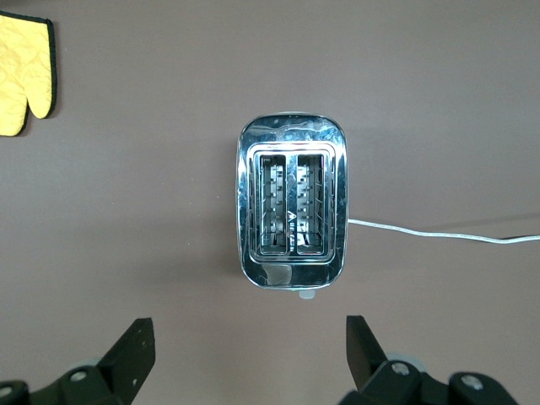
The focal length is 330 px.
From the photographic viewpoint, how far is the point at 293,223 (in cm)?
46.4

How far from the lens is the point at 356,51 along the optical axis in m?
0.601

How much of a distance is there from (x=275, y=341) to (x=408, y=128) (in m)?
0.493

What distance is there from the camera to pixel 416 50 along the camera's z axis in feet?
1.956

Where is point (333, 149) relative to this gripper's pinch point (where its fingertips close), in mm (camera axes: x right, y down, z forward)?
(94, -133, 278)

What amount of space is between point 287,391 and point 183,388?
219 millimetres

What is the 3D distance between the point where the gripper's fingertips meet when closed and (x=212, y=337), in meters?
0.561

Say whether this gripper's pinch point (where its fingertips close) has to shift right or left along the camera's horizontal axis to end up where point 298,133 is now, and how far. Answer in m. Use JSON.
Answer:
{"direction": "right", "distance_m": 0.046}

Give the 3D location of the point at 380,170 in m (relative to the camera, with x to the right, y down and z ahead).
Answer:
(0.207, -0.063, 0.621)

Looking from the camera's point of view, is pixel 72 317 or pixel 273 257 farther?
pixel 72 317

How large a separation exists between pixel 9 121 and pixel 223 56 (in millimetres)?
430

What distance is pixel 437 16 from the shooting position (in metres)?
0.589

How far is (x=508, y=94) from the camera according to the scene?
0.598 m

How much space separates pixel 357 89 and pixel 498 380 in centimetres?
64.5

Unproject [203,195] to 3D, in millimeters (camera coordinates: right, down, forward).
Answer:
(-133, -17, 639)

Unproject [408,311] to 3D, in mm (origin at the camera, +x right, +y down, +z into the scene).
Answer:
(273, 215, 647)

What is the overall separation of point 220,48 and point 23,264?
59.0cm

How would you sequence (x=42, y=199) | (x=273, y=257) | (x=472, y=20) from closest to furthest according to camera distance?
(x=273, y=257), (x=472, y=20), (x=42, y=199)

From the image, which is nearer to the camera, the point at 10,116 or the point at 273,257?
the point at 273,257

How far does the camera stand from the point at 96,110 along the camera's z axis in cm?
63.0

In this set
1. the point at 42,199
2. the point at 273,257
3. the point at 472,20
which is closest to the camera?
the point at 273,257

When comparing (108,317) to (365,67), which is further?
(108,317)

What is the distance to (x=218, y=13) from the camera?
23.76 inches

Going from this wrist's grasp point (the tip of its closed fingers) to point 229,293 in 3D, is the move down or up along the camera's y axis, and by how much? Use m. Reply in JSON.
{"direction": "down", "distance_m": 0.120}

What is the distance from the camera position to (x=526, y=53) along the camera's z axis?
1.934 ft

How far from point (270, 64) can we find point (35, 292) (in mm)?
662

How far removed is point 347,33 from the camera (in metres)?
0.598
